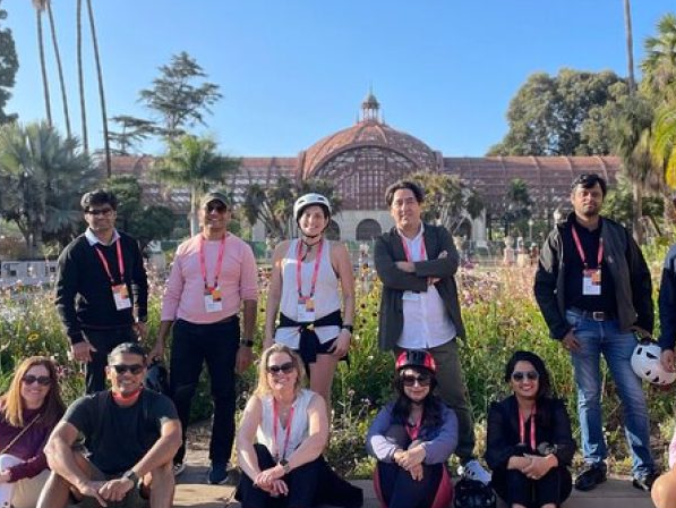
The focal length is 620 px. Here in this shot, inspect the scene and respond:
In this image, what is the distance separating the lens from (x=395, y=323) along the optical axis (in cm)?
376

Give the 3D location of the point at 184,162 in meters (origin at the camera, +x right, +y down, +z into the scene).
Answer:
(-8.55, -5.07, 35.40)

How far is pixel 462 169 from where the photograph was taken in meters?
58.5

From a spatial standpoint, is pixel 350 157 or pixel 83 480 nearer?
pixel 83 480

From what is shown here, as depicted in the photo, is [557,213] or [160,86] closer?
[557,213]

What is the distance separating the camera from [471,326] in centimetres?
560

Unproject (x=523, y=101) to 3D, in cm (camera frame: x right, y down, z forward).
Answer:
(2131, -1743, 7085)

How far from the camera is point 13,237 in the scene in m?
35.9

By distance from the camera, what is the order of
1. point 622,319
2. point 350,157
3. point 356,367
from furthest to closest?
point 350,157
point 356,367
point 622,319

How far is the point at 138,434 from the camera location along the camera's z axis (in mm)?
3279

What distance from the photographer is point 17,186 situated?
87.6ft

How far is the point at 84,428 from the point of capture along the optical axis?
325cm

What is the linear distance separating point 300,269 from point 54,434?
5.21ft

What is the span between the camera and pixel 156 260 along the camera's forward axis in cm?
2795

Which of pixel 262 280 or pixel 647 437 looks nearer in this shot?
pixel 647 437

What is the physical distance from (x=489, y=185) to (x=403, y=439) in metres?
55.8

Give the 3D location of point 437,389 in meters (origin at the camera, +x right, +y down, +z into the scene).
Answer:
(0.62, 0.84, 3.81)

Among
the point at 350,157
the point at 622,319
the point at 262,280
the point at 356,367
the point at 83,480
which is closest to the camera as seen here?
the point at 83,480

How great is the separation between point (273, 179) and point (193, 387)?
2109 inches

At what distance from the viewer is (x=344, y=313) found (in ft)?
12.8

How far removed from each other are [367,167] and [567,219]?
56113 millimetres

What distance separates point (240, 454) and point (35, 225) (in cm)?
2699

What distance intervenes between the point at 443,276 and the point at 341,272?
64cm
